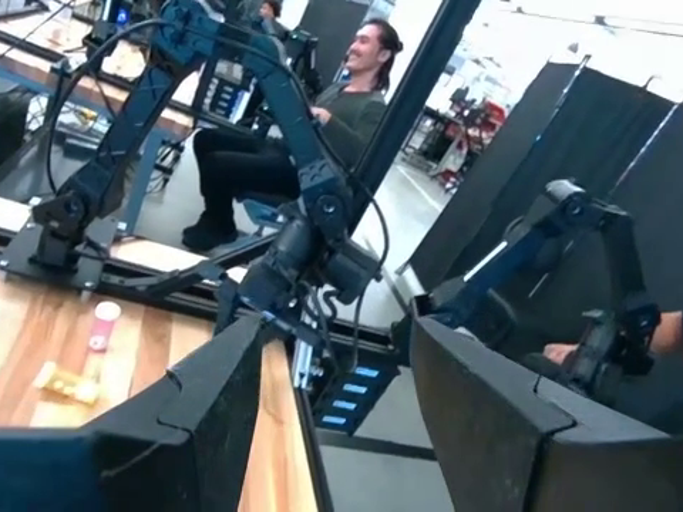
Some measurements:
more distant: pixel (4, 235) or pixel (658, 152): pixel (658, 152)
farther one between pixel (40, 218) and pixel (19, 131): pixel (19, 131)
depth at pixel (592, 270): 2.3 m
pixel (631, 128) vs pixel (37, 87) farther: pixel (631, 128)
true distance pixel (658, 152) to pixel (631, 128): 0.2 m
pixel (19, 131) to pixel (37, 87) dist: 1.0 m
